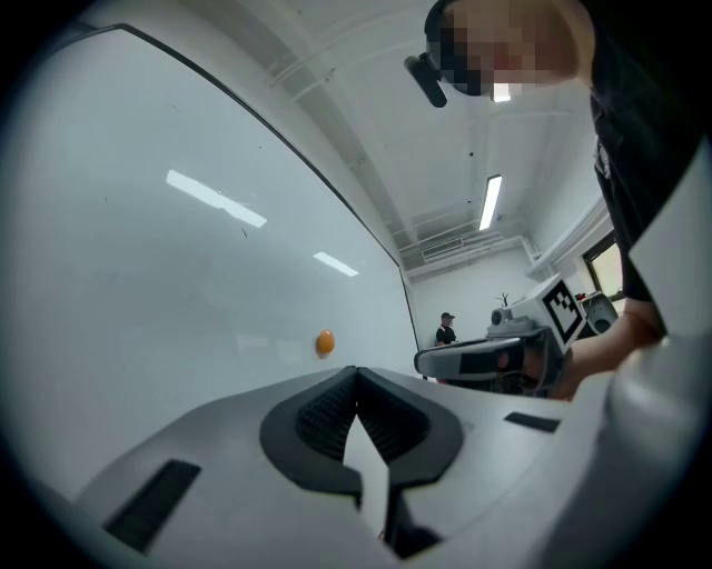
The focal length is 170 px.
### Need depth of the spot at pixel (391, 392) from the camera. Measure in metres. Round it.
0.07 metres

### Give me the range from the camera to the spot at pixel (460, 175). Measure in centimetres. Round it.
210 centimetres

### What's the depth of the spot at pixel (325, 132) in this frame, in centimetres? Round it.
152 centimetres

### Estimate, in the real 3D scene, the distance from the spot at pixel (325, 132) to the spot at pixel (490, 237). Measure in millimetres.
3586 millimetres

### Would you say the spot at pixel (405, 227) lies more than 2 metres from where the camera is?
Yes

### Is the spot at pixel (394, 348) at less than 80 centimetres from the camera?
Yes

